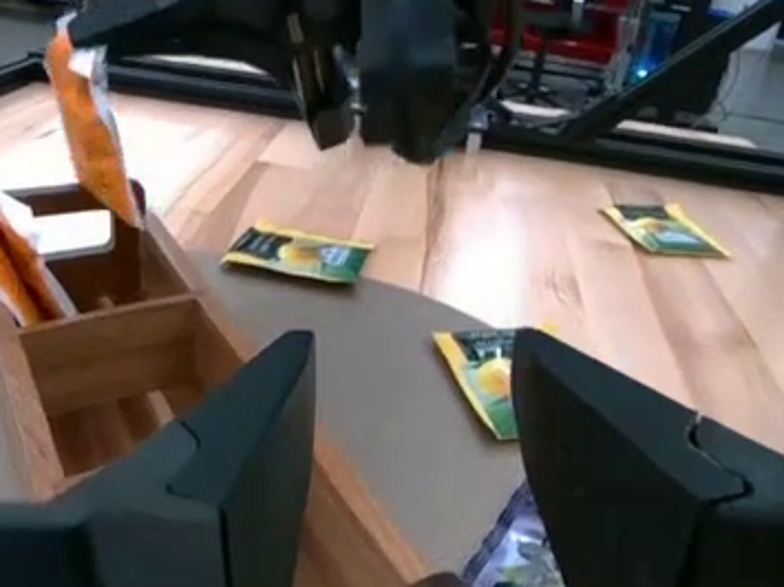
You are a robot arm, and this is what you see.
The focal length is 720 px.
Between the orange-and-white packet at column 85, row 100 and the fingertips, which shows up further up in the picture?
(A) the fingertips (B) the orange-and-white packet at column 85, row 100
(B) the orange-and-white packet at column 85, row 100
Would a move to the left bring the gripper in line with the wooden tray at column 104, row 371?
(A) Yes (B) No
(A) Yes
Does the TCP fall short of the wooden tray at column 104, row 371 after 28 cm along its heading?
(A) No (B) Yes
(A) No
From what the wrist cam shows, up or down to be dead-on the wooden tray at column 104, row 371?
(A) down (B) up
(A) down
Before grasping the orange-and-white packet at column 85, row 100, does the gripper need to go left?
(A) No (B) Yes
(B) Yes
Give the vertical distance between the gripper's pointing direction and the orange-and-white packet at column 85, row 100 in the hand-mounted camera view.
up: 1.6 cm
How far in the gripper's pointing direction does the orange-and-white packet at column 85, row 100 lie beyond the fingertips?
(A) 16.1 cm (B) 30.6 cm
(A) 16.1 cm
